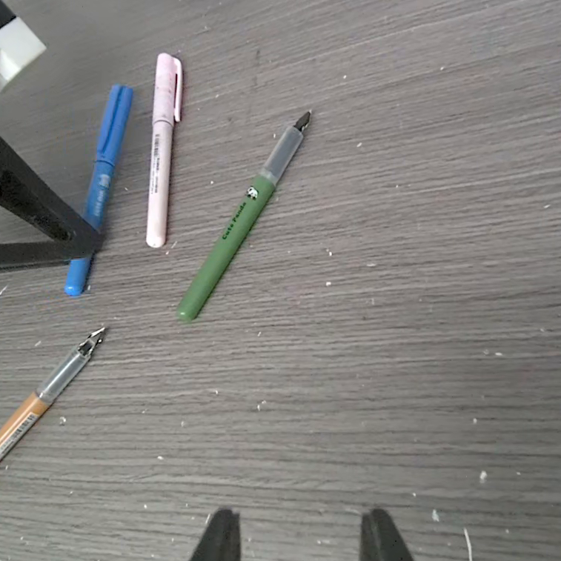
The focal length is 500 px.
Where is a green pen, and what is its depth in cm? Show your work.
Position in the image: (262, 185)
Edge pixels: (183, 320), (307, 111)
Apparent size = sqrt((307 - 183)^2 + (320 - 111)^2) = 243 px
True size ≈ 12.4 cm
Distance from the camera = focal length * true size / apparent size = 500 * 12.4 / 243 = 25.5 cm
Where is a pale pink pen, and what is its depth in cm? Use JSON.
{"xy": [168, 68], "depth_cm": 34.0}
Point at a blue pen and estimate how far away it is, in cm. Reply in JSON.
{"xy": [119, 102], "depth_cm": 35.1}
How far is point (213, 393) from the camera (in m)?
0.235
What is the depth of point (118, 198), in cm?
32.2
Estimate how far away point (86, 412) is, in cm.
26.2
